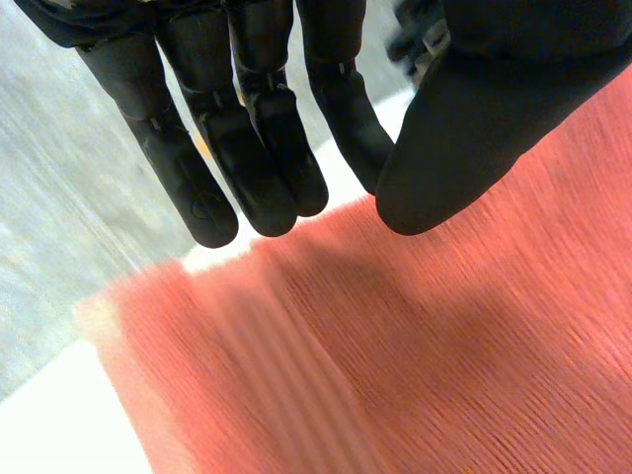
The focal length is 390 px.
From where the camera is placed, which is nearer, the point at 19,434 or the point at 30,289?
the point at 19,434

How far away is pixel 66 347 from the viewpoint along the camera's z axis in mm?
526

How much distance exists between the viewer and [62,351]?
0.523 metres

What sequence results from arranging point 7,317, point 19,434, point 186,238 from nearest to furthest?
1. point 19,434
2. point 7,317
3. point 186,238

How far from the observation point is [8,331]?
489 millimetres

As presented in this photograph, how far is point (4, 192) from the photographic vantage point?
19.41 inches

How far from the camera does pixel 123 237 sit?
576mm

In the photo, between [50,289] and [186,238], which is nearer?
[50,289]

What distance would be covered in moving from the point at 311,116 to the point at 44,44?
457 millimetres

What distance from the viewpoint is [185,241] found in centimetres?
63.3

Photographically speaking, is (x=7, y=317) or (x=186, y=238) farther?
(x=186, y=238)

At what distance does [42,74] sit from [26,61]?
0.071 ft

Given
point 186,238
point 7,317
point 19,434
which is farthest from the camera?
point 186,238

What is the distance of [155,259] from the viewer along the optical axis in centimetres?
60.4

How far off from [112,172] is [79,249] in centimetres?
12.1

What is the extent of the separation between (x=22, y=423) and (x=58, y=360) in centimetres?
12.7

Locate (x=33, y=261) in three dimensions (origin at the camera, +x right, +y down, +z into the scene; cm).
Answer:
(-37.5, 2.8, 50.8)

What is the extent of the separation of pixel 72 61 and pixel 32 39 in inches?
1.90

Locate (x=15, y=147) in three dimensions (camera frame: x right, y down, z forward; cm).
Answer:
(-39.4, -12.1, 50.2)

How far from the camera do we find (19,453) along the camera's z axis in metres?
0.342

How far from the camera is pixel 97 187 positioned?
55.8 centimetres

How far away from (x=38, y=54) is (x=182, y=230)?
30.5 cm

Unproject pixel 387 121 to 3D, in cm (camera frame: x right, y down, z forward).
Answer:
(12.0, -20.2, 65.8)
